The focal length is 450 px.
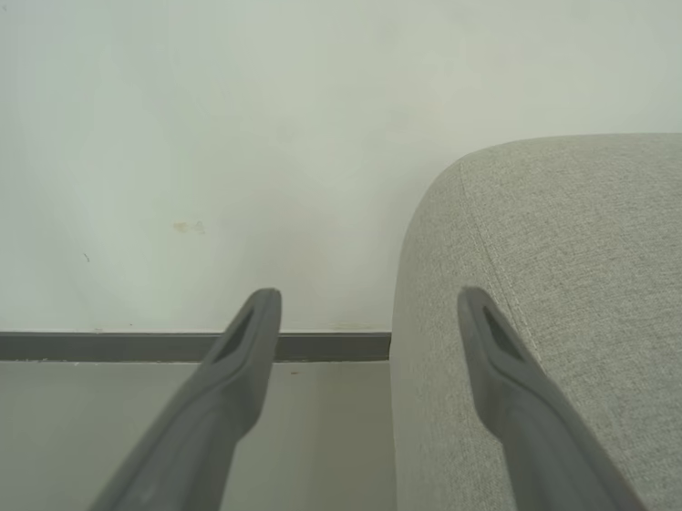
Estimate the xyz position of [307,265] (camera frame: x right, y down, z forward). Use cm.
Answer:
(-3.9, 1.2, 54.0)

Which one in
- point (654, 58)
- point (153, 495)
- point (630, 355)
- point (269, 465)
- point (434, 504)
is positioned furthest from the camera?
point (269, 465)

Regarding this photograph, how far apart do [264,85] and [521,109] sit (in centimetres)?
24.2

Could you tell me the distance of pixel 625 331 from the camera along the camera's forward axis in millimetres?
159

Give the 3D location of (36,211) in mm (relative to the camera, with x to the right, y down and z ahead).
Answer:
(-339, -48, 527)

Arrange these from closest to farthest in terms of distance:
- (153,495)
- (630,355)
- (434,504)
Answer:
(153,495) < (630,355) < (434,504)

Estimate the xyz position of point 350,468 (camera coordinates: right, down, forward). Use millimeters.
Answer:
(10, 244, 493)

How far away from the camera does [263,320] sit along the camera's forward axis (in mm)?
98

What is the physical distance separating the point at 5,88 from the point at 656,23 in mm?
599

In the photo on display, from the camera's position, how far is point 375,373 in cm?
60.8

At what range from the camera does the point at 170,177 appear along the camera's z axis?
492 mm

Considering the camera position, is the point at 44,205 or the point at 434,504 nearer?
the point at 434,504

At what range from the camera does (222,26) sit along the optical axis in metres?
0.409

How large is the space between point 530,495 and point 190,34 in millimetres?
449

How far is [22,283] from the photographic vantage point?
58.7 cm

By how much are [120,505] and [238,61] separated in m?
0.423

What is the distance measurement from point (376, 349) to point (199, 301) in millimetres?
239

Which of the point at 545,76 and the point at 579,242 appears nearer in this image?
the point at 579,242

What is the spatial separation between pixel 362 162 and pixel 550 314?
0.312 meters

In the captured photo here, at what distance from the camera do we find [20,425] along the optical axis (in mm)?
567

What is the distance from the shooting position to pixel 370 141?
45.0 centimetres

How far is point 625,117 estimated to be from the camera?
1.342 feet

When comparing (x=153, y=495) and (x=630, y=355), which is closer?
(x=153, y=495)
